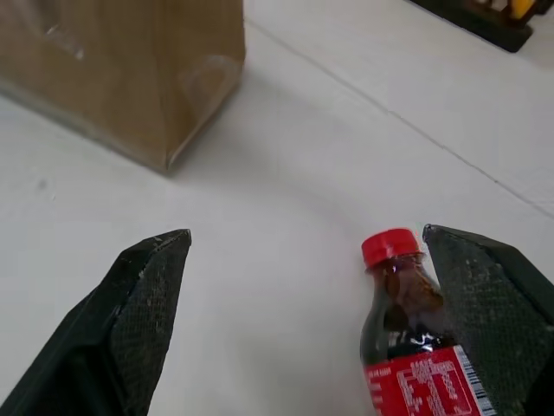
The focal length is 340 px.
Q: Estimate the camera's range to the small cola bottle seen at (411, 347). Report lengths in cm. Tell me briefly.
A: Maybe 15.2 centimetres.
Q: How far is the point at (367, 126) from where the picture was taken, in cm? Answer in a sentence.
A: It's about 28.4 centimetres away.
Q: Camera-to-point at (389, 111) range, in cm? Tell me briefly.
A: 29.7 centimetres from the camera.
